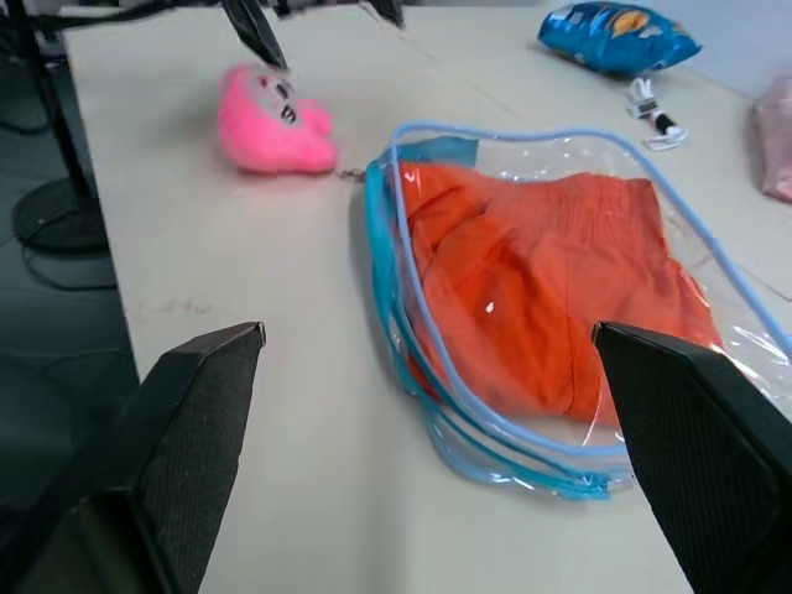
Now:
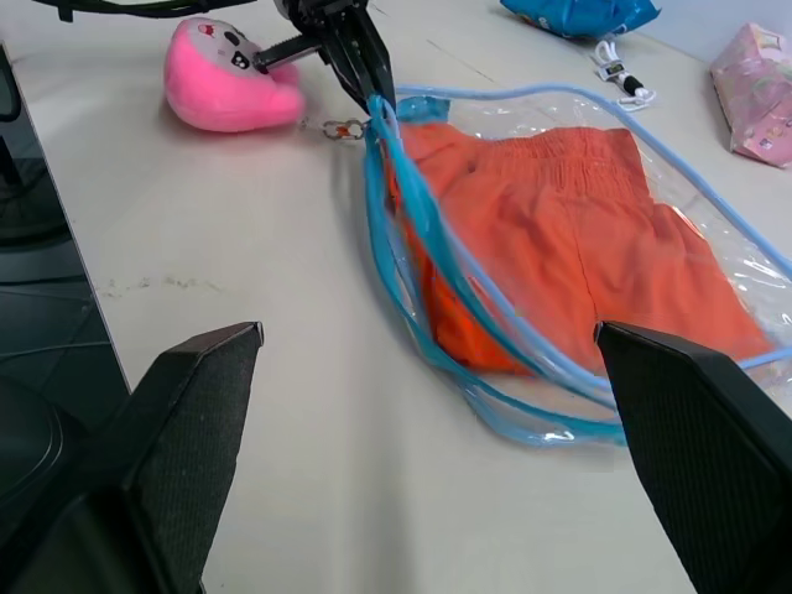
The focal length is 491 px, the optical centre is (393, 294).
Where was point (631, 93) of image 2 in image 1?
[663, 131]
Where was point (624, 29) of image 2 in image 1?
[661, 65]
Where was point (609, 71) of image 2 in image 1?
[642, 108]
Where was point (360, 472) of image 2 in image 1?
[335, 495]
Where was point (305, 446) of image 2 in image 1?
[288, 467]
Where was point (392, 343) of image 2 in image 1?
[382, 375]
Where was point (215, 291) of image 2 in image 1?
[227, 318]
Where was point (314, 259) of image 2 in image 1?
[320, 291]
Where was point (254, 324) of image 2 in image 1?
on the gripper
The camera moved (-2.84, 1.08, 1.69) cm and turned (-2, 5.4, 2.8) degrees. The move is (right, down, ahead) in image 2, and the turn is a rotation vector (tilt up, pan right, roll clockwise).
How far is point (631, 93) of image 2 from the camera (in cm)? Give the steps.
Same point in image 1: (663, 131)
Lens distortion: small
Corrected for the turn = (663, 131) rotated by (2, -5.4, -2.8) degrees = (600, 108)
Disparity in x = 600 − 631 = -31 px
Pixels from centre = 600 − 393 = 207 px
Depth = (focal length × move right − pixels from centre × move ahead) / disparity = (491 × (-2.84) − 207 × 1.69) / (-31) = (-1394.44 − 349.83) / (-31) = -1744.27 / (-31) = 56.3 cm
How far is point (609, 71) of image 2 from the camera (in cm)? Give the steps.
Same point in image 1: (642, 108)
Lens distortion: small
Corrected for the turn = (642, 108) rotated by (2, -5.4, -2.8) degrees = (580, 86)
Disparity in x = 580 − 609 = -29 px
Pixels from centre = 580 − 393 = 187 px
Depth = (focal length × move right − pixels from centre × move ahead) / disparity = (491 × (-2.84) − 187 × 1.69) / (-29) = (-1394.44 − 316.03) / (-29) = -1710.47 / (-29) = 59.0 cm
